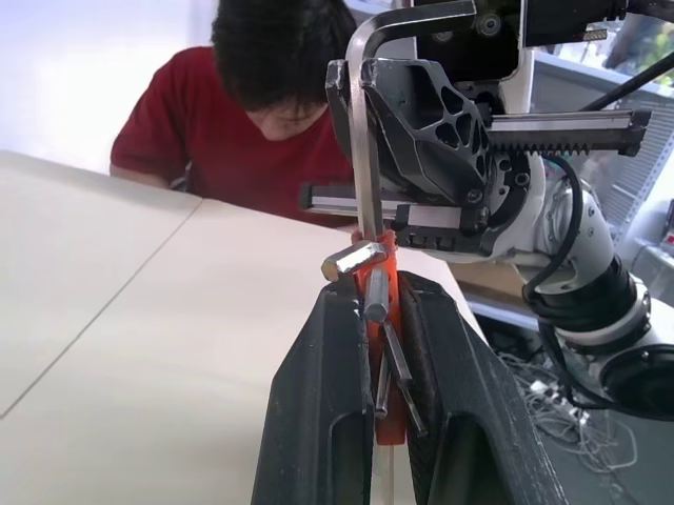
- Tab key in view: No
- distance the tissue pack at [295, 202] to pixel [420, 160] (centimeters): Not in the image
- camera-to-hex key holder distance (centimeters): 8.6
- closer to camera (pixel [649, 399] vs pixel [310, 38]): pixel [649, 399]
